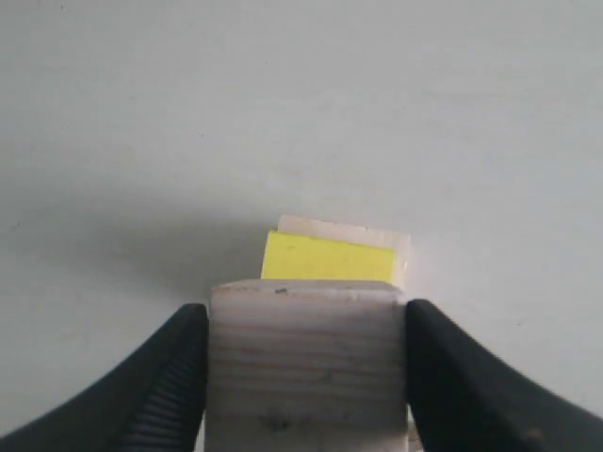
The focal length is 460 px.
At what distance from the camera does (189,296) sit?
37.2 cm

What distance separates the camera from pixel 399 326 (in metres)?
0.11

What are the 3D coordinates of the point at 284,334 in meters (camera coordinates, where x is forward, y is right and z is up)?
(0.098, -0.003, -0.027)

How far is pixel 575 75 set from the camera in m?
0.34

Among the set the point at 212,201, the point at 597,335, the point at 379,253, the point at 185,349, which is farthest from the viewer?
the point at 212,201

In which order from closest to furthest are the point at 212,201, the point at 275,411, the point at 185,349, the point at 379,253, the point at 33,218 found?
the point at 275,411 < the point at 185,349 < the point at 379,253 < the point at 212,201 < the point at 33,218

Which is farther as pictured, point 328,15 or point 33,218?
point 33,218

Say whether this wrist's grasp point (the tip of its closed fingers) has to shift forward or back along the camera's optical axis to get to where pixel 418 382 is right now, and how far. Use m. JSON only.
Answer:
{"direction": "back", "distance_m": 0.020}

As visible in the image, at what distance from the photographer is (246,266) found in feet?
1.20

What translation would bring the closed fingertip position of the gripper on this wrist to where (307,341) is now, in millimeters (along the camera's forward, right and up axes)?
(-18, 0, 4)

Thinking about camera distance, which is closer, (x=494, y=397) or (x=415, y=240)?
(x=494, y=397)

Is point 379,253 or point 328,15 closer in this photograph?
point 379,253

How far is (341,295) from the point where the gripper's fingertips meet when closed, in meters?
0.02

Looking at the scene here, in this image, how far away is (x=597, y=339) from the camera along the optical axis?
0.31m

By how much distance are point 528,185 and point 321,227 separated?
16.1cm

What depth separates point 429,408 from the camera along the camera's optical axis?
0.311 feet

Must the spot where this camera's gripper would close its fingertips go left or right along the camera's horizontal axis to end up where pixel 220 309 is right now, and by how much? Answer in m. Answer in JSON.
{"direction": "left", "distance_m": 0.020}

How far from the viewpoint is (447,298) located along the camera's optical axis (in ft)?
1.09

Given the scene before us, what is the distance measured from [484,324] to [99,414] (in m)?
0.30

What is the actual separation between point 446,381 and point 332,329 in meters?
0.03

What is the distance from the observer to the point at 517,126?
339 millimetres

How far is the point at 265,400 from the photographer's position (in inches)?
2.94

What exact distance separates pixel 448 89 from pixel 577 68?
0.09m

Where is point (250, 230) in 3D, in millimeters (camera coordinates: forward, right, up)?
(370, -40, -18)

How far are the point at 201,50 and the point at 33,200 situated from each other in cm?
19.8

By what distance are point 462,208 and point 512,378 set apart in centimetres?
27.5

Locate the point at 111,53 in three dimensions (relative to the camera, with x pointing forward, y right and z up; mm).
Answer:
(418, -168, 138)
